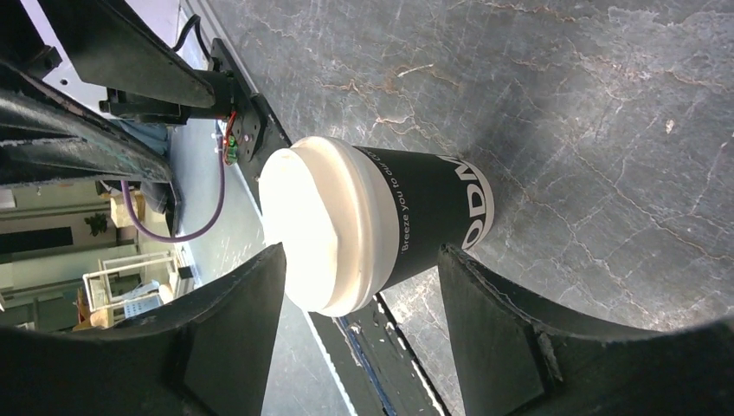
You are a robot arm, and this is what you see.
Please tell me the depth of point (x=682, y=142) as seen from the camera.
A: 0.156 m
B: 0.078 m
A
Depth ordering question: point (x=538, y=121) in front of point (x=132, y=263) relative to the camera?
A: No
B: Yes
B
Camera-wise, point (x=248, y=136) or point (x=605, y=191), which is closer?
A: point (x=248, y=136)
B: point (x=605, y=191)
B
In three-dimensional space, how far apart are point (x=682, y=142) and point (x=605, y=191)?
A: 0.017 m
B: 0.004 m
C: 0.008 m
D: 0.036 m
D
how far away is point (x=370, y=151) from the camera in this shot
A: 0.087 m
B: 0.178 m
B
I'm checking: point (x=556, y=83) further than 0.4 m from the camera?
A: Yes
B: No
B
